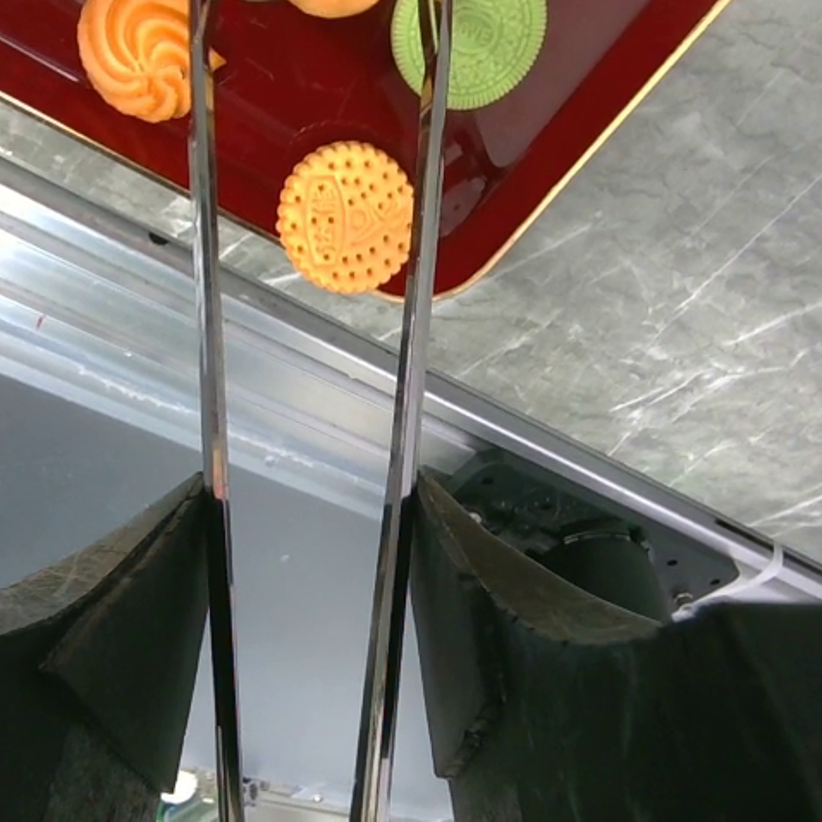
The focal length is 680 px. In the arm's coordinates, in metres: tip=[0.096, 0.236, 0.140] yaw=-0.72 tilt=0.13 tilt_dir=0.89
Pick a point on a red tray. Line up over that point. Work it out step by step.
Red tray: pixel (305, 83)
Where the gripper would land: (323, 254)
Error right in the picture ≈ -0.006 m
Error up in the picture ≈ 0.046 m
Picture right, in the arm's axes = (cos(yaw), sin(yaw)) = (cos(-0.72), sin(-0.72)) = (0.752, -0.659)
Picture up, in the arm's axes = (-sin(yaw), cos(yaw)) = (0.659, 0.752)
Move = error right × picture right + error up × picture up = -0.006 × (0.752, -0.659) + 0.046 × (0.659, 0.752) = (0.026, 0.039) m
New position = tip + move = (0.096, 0.236) + (0.026, 0.039) = (0.122, 0.275) m
Distance to move = √(0.026² + 0.039²) = 0.047 m
Lined up to begin with (within 0.02 m)? 0.047 ≥ 0.02, so no
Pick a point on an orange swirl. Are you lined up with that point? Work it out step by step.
Orange swirl: pixel (133, 38)
Where the gripper would land: (323, 254)
Error right in the picture ≈ -0.053 m
Error up in the picture ≈ 0.062 m
Picture right, in the arm's axes = (cos(yaw), sin(yaw)) = (cos(-0.72), sin(-0.72)) = (0.752, -0.659)
Picture up, in the arm's axes = (-sin(yaw), cos(yaw)) = (0.659, 0.752)
Move = error right × picture right + error up × picture up = -0.053 × (0.752, -0.659) + 0.062 × (0.659, 0.752) = (0.001, 0.082) m
New position = tip + move = (0.096, 0.236) + (0.001, 0.082) = (0.097, 0.318) m
Distance to move = √(0.001² + 0.082²) = 0.082 m
Lined up (within 0.02 m)? 0.082 ≥ 0.02, so no
